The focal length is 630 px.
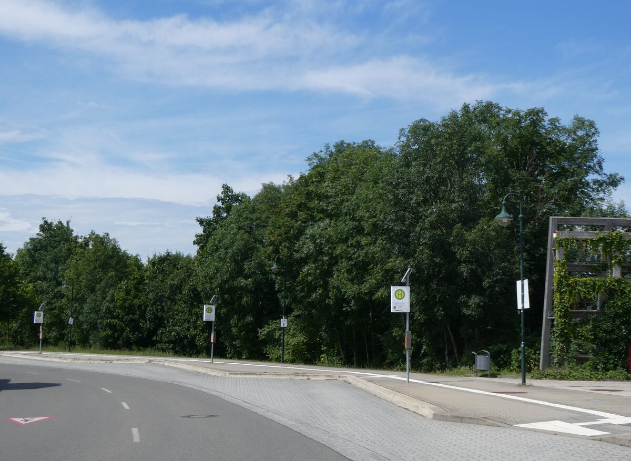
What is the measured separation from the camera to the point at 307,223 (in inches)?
1905

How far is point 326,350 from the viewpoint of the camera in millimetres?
47938

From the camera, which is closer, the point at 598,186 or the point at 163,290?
the point at 598,186

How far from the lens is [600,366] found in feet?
79.3

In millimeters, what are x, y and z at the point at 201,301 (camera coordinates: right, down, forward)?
(-11081, 6961, 61500)

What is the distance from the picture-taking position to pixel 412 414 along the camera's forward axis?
1448 cm

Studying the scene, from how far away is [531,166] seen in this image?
36.9m

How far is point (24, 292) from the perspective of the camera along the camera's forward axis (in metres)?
72.9

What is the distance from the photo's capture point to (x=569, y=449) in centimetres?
973

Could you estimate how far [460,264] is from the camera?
32812 millimetres

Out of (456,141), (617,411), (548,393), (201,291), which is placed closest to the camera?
(617,411)

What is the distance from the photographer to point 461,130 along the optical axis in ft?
111

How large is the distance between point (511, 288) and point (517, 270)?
202 centimetres

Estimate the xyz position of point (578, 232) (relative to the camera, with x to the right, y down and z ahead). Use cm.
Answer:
(1055, 6, 2539)

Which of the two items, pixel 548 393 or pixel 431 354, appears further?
pixel 431 354

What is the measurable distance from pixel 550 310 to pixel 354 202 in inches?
696

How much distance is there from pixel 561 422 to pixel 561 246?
14.3 metres

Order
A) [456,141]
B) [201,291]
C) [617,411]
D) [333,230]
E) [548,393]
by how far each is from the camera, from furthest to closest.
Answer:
[201,291]
[333,230]
[456,141]
[548,393]
[617,411]

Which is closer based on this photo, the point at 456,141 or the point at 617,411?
the point at 617,411

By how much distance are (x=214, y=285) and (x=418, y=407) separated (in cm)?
3925

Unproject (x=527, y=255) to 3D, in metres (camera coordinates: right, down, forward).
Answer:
(11.58, 1.38, 34.56)

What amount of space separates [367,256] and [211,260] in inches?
836

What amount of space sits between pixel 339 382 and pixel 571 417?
12121 millimetres
